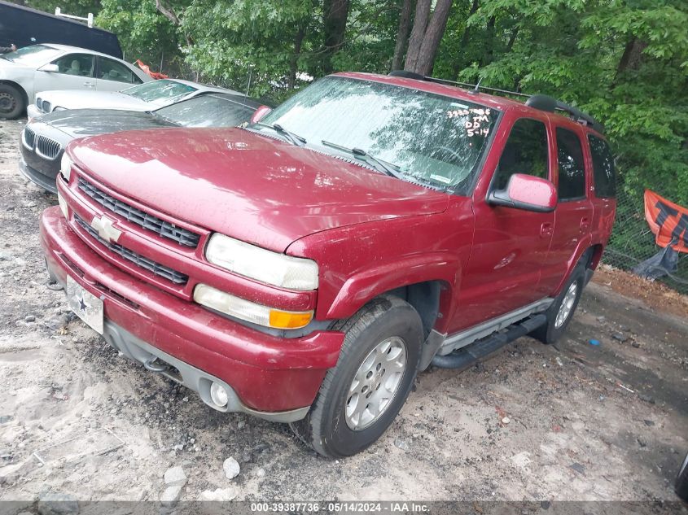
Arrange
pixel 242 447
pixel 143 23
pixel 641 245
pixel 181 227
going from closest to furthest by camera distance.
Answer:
1. pixel 181 227
2. pixel 242 447
3. pixel 641 245
4. pixel 143 23

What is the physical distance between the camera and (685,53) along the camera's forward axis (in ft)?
23.6

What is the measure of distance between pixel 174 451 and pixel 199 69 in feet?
32.1

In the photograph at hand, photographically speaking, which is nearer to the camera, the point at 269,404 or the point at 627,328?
the point at 269,404

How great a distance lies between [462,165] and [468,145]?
17 centimetres

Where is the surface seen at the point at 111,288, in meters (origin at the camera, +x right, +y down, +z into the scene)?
(-1.09, 0.14, 2.59)

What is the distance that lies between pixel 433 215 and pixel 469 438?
154 cm

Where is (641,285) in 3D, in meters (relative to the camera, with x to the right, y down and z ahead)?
(4.53, 0.42, 8.45)

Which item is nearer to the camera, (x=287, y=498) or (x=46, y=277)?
(x=287, y=498)

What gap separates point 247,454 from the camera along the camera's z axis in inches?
114

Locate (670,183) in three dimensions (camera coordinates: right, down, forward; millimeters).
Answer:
(5082, -1153, 8633)

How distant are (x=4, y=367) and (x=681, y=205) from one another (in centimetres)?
900

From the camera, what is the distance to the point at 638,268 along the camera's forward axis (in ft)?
28.7

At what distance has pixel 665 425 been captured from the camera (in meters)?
4.32

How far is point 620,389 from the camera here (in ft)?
15.7

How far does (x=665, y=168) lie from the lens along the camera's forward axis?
28.0 ft

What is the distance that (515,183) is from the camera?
10.2ft

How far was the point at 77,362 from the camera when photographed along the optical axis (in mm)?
3369

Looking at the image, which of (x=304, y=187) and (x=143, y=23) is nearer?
(x=304, y=187)

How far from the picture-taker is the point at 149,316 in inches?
96.5

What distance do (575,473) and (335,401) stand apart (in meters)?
1.77

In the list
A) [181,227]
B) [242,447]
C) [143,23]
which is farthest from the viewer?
[143,23]

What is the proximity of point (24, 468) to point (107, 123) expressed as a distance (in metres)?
4.27
